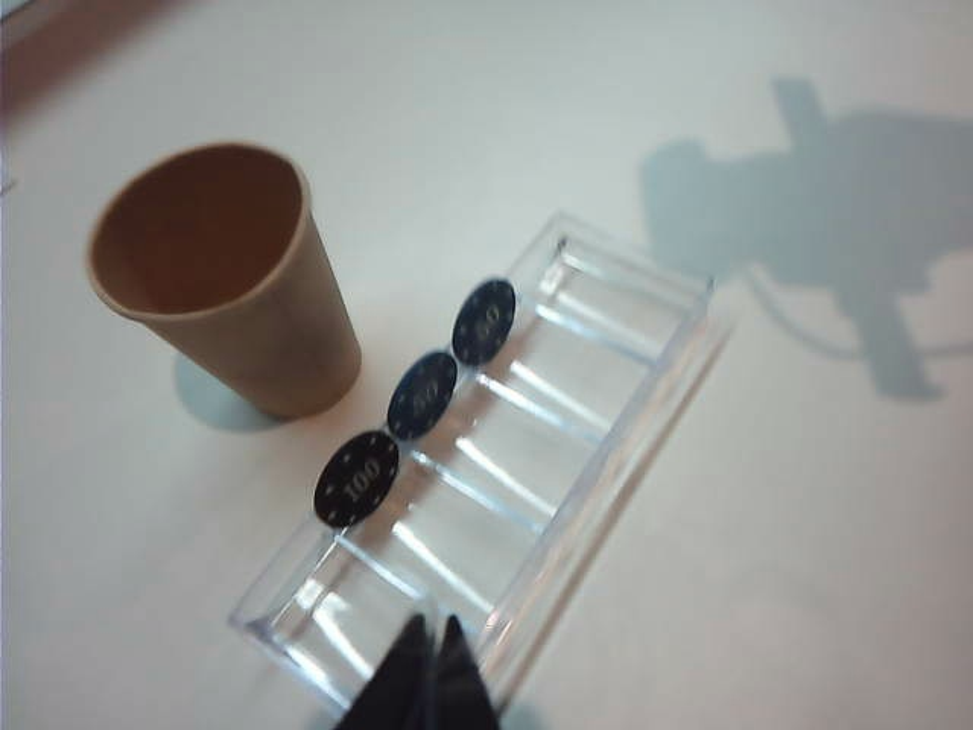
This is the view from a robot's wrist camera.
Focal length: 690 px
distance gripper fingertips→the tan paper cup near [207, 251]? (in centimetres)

That's about 20.5 cm.

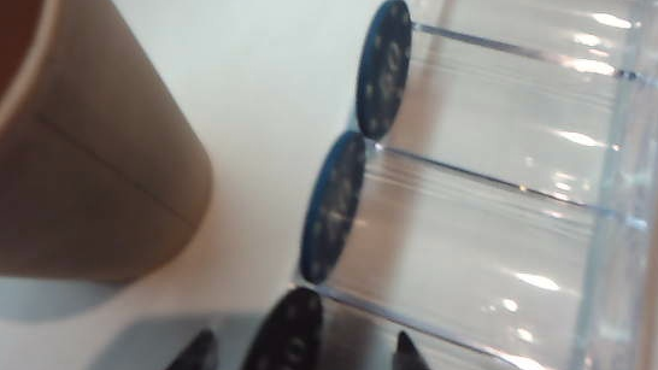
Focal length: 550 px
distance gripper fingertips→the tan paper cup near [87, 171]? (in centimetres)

That's about 4.9 cm.

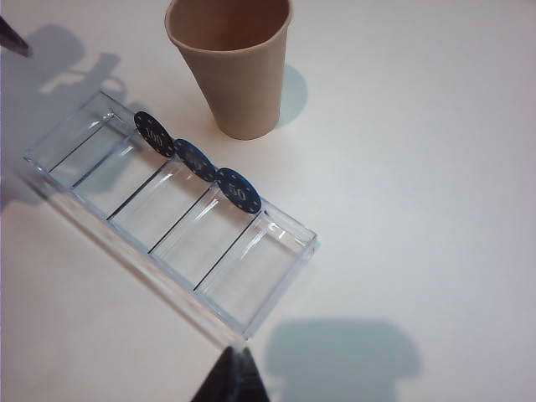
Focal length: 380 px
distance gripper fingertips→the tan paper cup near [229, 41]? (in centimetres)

That's about 22.9 cm.

